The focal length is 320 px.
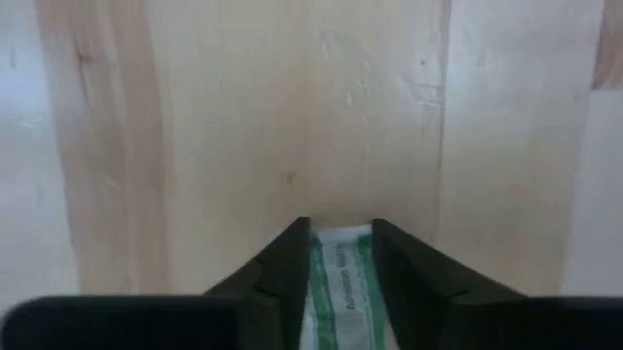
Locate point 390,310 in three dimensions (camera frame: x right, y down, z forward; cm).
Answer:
(2.2, 3.8, 8.8)

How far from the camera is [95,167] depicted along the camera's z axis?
8.1 centimetres

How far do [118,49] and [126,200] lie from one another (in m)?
0.04

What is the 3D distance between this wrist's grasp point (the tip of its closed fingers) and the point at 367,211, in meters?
0.03

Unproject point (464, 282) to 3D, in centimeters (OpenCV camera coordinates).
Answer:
(3.1, 2.1, 6.3)

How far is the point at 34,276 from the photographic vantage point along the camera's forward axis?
0.09m

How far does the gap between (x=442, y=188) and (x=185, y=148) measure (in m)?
0.06

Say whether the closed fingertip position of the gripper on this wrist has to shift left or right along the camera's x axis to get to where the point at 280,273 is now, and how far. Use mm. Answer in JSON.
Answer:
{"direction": "left", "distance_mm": 17}

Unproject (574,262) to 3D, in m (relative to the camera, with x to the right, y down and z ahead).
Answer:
(0.068, 0.023, 0.081)

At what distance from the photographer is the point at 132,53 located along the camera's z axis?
0.08 metres

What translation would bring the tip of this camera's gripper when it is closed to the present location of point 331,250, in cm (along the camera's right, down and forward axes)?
(-0.5, 0.2, -2.1)

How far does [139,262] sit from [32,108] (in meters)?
0.05

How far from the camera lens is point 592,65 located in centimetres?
7.0

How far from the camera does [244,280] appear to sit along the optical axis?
6.3cm

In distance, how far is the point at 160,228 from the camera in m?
0.08

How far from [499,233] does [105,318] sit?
8.2cm

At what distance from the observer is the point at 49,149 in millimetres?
80

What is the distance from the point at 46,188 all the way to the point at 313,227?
0.07 metres

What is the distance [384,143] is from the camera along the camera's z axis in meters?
0.07

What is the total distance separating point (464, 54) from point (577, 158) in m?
0.04

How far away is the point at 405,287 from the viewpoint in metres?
0.08
